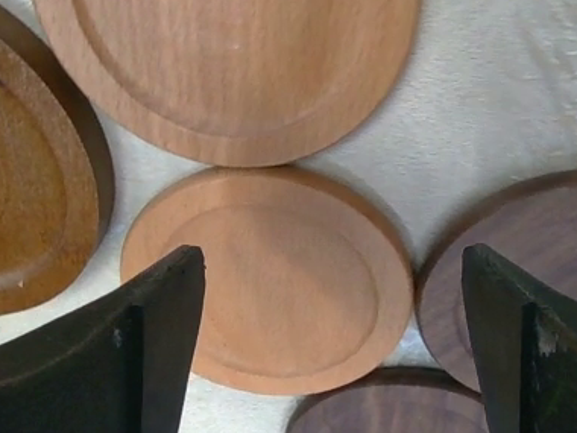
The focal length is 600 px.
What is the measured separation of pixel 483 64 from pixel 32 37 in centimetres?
11.2

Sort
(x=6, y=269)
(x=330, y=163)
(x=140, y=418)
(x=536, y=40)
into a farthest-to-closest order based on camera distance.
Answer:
(x=6, y=269) > (x=330, y=163) > (x=536, y=40) > (x=140, y=418)

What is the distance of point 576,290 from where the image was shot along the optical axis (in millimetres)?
169

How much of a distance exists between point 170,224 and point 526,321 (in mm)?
108

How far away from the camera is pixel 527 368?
0.10 metres

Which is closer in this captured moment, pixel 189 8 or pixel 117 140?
pixel 189 8

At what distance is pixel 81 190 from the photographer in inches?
6.52

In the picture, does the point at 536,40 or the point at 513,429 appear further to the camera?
the point at 536,40

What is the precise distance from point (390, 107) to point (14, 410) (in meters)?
0.11

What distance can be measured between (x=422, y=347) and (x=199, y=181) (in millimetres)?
94

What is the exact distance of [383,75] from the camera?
0.452ft

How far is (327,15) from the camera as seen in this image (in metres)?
0.13

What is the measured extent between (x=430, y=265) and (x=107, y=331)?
103 mm

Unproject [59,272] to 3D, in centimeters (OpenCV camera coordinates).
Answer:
(-6.8, 1.7, 18.5)

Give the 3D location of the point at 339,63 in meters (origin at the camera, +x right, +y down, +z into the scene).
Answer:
(0.012, -0.036, 0.139)

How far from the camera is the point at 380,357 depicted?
193 millimetres

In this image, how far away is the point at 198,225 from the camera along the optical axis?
6.84 inches

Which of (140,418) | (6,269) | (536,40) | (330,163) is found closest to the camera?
(140,418)

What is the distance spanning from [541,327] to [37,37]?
0.441 ft

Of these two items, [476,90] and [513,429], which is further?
[476,90]

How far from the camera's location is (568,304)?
9.9 cm

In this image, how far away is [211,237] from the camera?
17.6 centimetres

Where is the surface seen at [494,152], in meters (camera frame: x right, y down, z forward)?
(0.055, -0.017, 0.154)
